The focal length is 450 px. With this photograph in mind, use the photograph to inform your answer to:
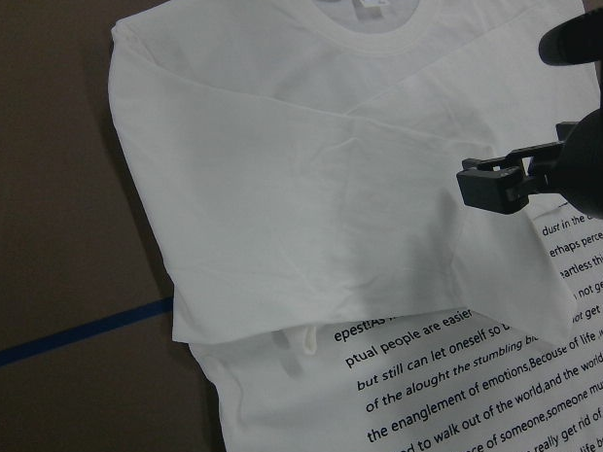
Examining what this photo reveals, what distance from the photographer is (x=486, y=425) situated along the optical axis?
0.388 m

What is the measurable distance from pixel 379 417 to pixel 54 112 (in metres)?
0.352

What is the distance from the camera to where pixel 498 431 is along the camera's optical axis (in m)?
0.390

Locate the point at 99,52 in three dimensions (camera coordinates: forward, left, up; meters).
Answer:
(0.371, 0.165, 0.142)

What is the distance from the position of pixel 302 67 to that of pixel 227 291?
0.217m

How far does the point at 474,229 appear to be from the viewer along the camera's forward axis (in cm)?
42.7

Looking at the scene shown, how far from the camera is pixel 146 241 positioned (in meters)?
0.348

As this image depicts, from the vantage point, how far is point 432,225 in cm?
41.6

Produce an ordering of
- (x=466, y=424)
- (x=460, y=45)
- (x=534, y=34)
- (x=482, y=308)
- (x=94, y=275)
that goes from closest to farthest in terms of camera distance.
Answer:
(x=94, y=275) → (x=466, y=424) → (x=482, y=308) → (x=460, y=45) → (x=534, y=34)

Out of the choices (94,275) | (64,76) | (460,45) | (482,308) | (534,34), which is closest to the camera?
(94,275)

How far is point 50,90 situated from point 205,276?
189 millimetres

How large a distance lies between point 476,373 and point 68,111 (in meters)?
0.403

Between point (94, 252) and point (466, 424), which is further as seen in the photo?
point (466, 424)

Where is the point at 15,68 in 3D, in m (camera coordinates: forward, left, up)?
(0.350, 0.222, 0.122)

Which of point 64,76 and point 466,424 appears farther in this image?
point 466,424

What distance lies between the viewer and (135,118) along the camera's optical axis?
366mm

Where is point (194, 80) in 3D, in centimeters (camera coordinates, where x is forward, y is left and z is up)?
(38.6, 9.2, 12.4)

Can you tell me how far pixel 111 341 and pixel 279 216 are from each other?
0.520 ft

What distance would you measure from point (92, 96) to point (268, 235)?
0.179 m

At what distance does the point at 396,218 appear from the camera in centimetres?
40.8

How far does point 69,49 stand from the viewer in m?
0.365

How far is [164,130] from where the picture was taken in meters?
0.370

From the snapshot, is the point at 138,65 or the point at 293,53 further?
the point at 293,53
